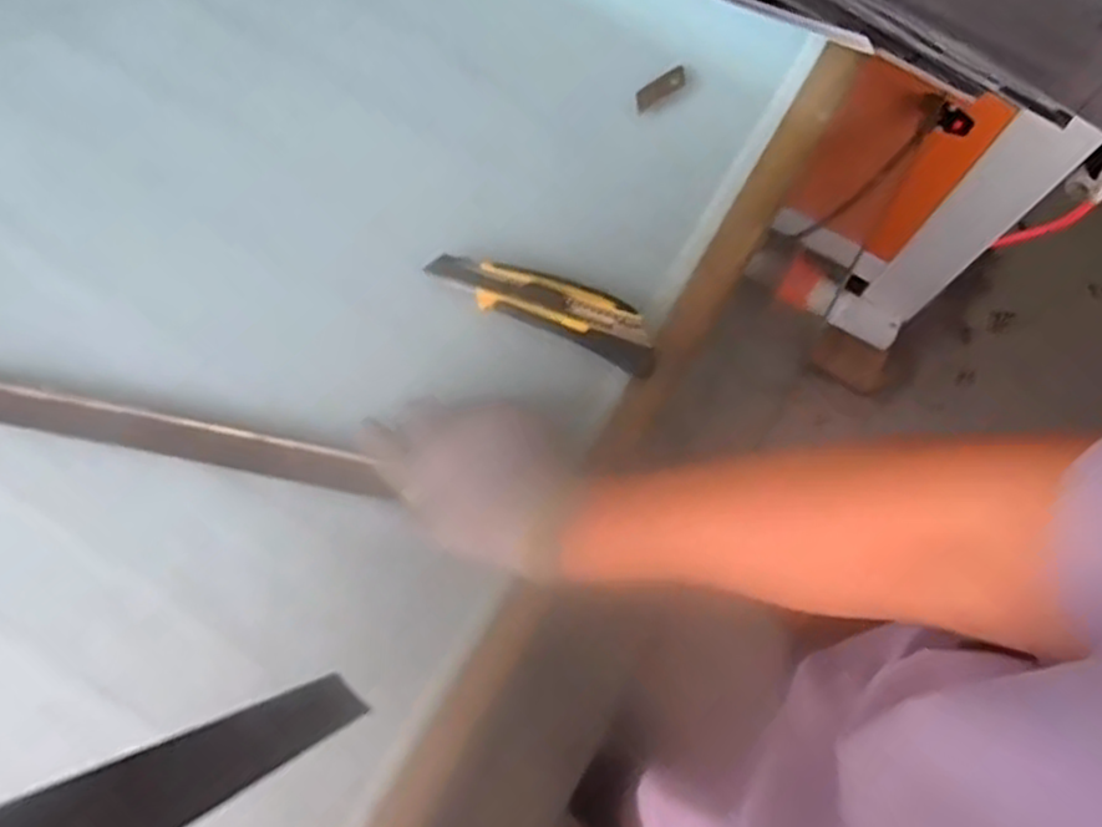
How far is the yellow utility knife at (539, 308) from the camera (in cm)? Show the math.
Opposite edges: (435, 259), (655, 356)
True span across the view ≈ 16.1 cm
Apparent span = √((655 − 435)² + (356 − 259)²) = 240 px
Focal length ≈ 900 px
Distance = focal length × true span / apparent span = 900 × 16.1 / 240 = 60.4 cm
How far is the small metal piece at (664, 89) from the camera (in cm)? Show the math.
Opposite edges: (635, 107), (687, 74)
True span across the view ≈ 4.5 cm
Apparent span = √((687 − 635)² + (107 − 74)²) = 62 px
Distance = focal length × true span / apparent span = 900 × 4.5 / 62 = 65.3 cm
